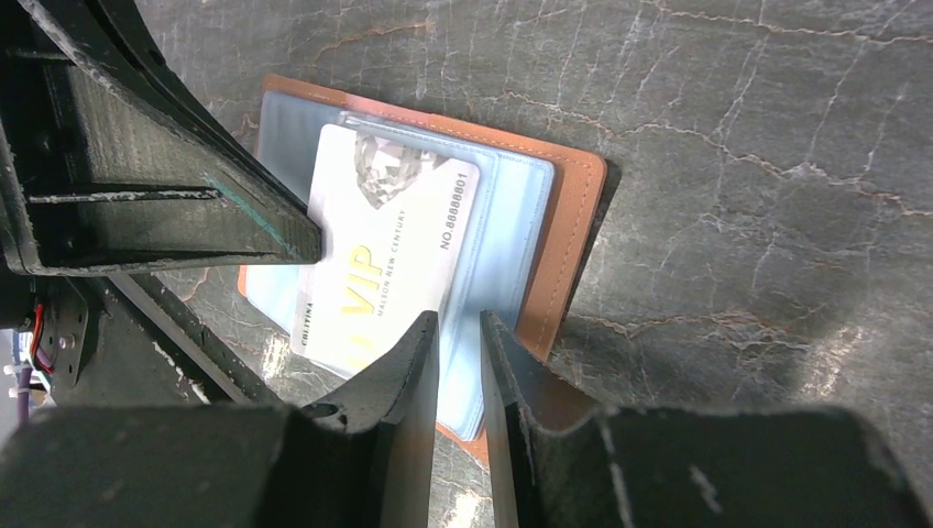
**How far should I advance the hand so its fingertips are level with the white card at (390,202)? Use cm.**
Around 3.3 cm to go.

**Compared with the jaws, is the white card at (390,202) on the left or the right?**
I'd say left.

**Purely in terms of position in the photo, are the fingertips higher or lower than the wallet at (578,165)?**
The fingertips are lower in the photo.

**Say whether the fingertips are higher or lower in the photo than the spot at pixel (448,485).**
In the photo, the fingertips appear higher than the spot at pixel (448,485).

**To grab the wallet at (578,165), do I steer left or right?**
Right, judging by the image.

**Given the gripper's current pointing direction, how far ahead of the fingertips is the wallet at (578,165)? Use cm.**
2.9 cm in the pointing direction.

